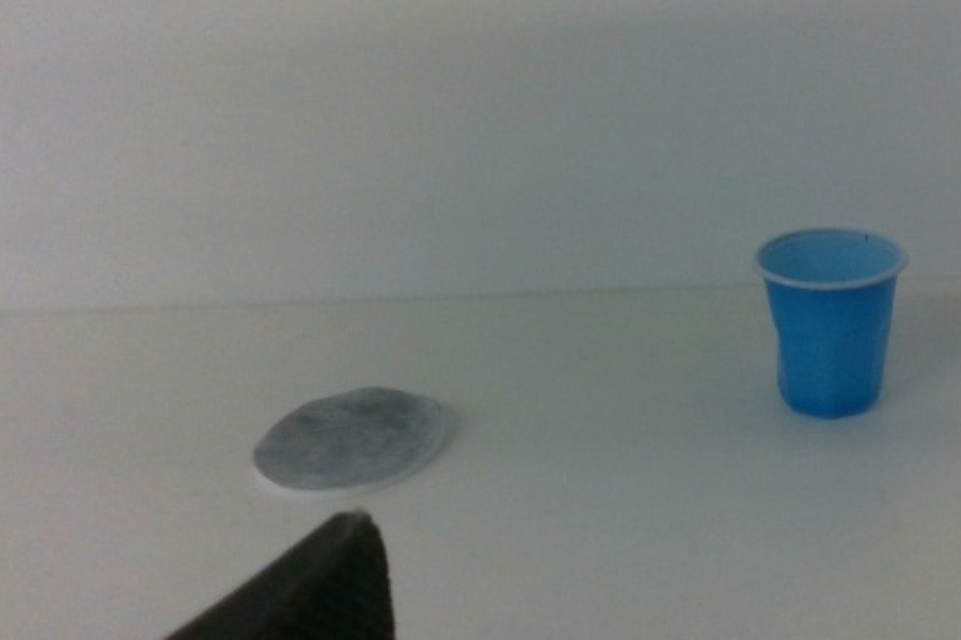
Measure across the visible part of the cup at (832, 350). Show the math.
Actual size ≈ 9.3 cm
Edge pixels: (832, 230), (832, 416)
Size in pixels = 416 − 230 = 186 px
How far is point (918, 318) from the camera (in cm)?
59.8
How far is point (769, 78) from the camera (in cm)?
59.9
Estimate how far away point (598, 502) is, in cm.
45.2
